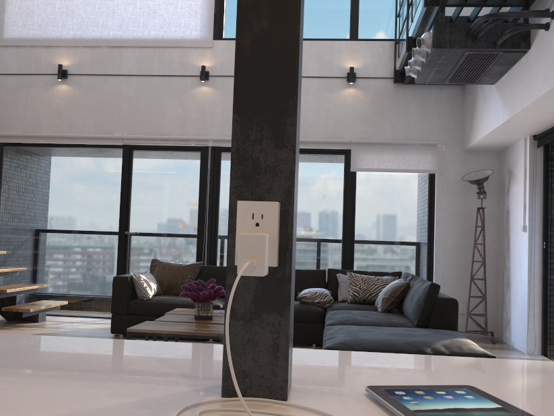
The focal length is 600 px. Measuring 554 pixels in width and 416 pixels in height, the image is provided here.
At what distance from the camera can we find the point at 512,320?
599 centimetres

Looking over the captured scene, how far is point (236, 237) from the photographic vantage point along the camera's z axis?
878mm

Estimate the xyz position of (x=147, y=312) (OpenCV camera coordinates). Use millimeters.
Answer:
(-1219, 981, 5627)

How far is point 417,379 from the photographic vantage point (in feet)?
3.48

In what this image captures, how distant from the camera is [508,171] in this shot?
6.29 metres

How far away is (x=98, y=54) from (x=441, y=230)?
177 inches

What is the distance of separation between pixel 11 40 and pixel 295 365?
727cm

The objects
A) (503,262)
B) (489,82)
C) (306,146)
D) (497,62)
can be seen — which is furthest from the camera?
(306,146)

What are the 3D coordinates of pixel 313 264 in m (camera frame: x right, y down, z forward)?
(0.42, 0.65, 6.83)

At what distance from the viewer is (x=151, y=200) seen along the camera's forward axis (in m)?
7.04

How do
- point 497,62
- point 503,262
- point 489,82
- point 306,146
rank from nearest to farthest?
point 497,62, point 489,82, point 503,262, point 306,146

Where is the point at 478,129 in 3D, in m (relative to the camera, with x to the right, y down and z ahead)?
(2.03, -0.79, 6.02)

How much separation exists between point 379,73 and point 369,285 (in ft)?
8.24

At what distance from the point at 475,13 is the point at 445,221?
8.32 ft

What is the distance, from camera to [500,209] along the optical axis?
6.54 m

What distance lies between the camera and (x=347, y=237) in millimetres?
6781

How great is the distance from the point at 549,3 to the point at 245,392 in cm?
411

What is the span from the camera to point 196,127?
22.8 ft

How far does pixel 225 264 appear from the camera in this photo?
6.92 meters

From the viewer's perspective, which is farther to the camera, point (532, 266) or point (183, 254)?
point (183, 254)

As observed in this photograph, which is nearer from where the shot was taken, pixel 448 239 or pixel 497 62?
pixel 497 62

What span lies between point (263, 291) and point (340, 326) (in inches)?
137
